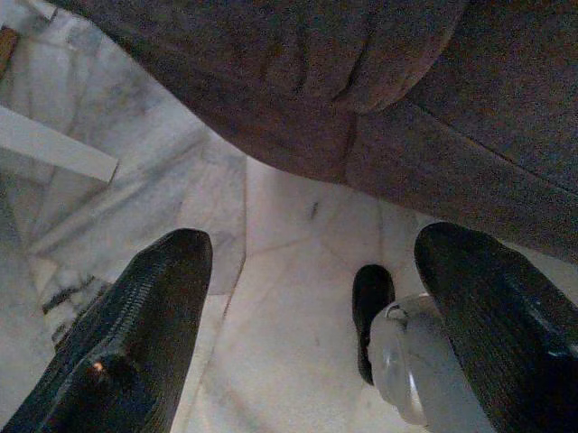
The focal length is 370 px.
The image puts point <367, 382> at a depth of 60.5 cm.
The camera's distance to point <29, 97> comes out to 81.0 cm.
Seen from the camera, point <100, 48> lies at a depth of 79.7 cm.
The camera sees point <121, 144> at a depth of 74.6 cm.
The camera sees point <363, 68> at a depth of 16.5 cm.
